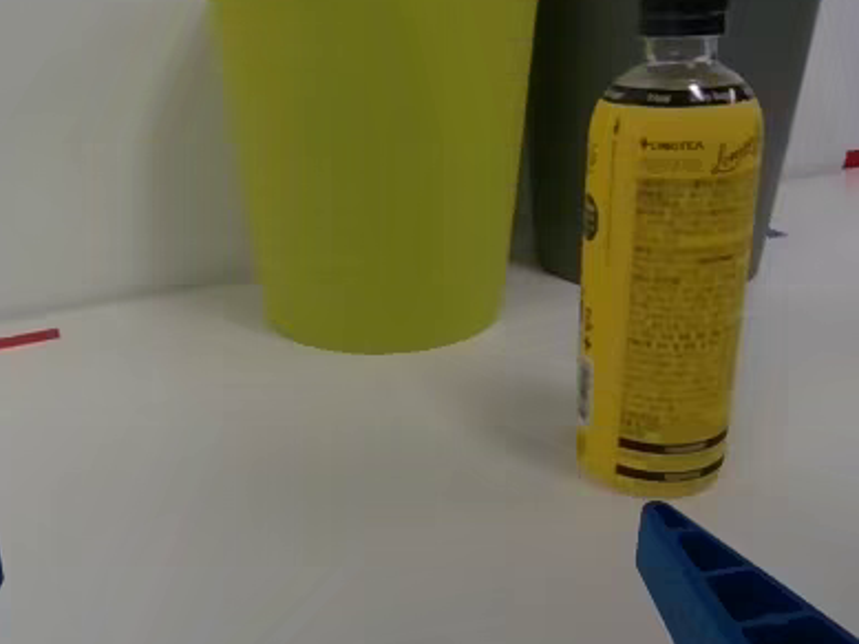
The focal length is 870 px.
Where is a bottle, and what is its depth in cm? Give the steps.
Location: (672, 168)
Endpoints: (584, 228), (749, 239)
Apparent size = sqrt((749 - 584)^2 + (239 - 228)^2) = 165 px
Physical size: about 6.0 cm
Depth = focal length * physical size / apparent size = 870 * 6.0 / 165 = 31.6 cm
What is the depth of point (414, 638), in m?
0.284
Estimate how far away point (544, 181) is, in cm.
60.2
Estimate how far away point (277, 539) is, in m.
0.346
